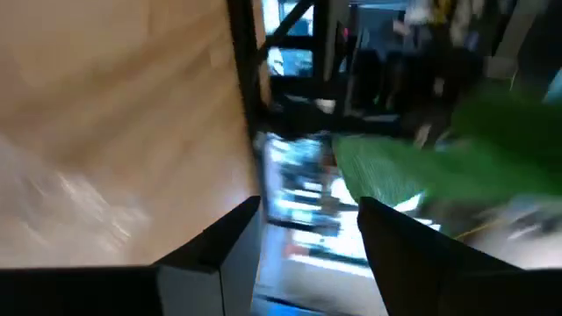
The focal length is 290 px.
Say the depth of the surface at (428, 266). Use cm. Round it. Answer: 6cm
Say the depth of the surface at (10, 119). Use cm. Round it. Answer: 21cm
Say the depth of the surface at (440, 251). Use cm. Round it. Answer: 6cm
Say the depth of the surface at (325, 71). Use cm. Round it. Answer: 91cm
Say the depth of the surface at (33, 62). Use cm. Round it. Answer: 22cm
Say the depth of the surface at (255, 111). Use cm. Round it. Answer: 66cm
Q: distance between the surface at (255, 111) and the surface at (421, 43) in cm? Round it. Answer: 45cm
